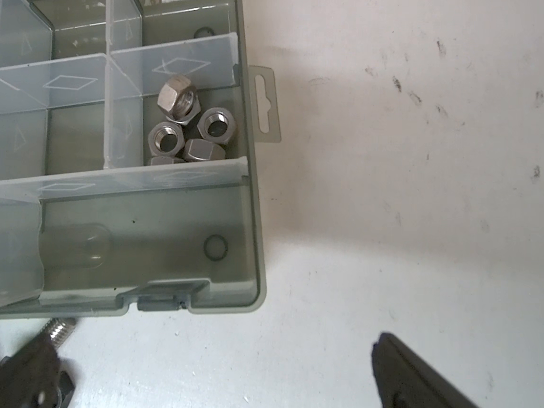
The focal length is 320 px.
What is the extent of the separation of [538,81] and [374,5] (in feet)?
0.359

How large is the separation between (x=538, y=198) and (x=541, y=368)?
8.6cm

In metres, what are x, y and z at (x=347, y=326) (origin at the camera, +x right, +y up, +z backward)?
(0.041, -0.065, -0.205)

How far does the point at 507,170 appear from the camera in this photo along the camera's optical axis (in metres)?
0.224

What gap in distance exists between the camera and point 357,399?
201 mm

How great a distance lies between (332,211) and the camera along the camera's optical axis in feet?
0.699

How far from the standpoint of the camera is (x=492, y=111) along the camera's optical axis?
0.228 metres

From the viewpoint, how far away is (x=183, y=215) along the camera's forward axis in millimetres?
204

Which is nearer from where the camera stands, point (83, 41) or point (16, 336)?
point (16, 336)

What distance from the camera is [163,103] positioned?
0.182 meters

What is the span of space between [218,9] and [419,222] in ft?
0.620

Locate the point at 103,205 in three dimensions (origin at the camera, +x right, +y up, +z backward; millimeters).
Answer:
(-115, -1, -201)

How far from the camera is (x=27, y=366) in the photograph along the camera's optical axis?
7.6cm

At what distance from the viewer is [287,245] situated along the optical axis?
209mm

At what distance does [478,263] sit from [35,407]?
0.738ft

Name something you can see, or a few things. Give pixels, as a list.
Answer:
- organizer case (253,238)

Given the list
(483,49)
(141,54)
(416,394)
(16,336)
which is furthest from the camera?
(483,49)

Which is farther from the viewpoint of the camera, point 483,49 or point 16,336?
point 483,49
